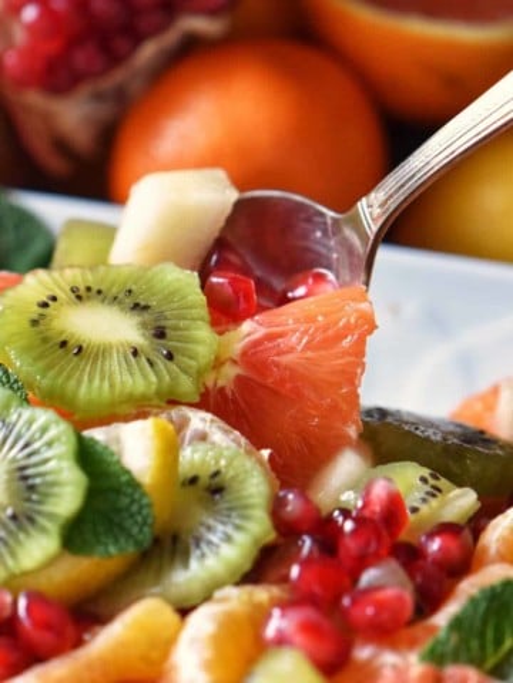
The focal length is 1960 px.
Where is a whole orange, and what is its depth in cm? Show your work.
Position in the image: (257, 121)
Edges: (123, 121), (382, 127)
Size in the image = sqrt((382 - 123)**2 + (127 - 121)**2) = 259 px
Real size ~ 7.3 cm
Distance = focal length * real size / size in the image = 1960 * 7.3 / 259 = 55.2 cm
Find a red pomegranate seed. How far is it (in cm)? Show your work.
Position in the image: (308, 635)
Edges: (271, 613), (348, 656)
Size in the image = sqrt((348 - 271)**2 + (656 - 613)**2) = 88 px
Real size ~ 1.5 cm
Distance = focal length * real size / size in the image = 1960 * 1.5 / 88 = 33.4 cm
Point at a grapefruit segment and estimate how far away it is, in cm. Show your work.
Position in the image: (295, 380)
Edges: (271, 464), (338, 289)
Size in the image = sqrt((338 - 271)**2 + (464 - 289)**2) = 187 px
Real size ~ 3.9 cm
Distance = focal length * real size / size in the image = 1960 * 3.9 / 187 = 40.9 cm
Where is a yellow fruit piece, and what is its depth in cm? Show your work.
Position in the image: (157, 483)
Edges: (57, 599), (170, 423)
Size in the image = sqrt((170 - 57)**2 + (599 - 423)**2) = 209 px
Real size ~ 3.8 cm
Distance = focal length * real size / size in the image = 1960 * 3.8 / 209 = 35.6 cm
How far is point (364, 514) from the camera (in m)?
0.357
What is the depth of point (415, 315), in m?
0.526
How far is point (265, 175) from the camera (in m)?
0.542
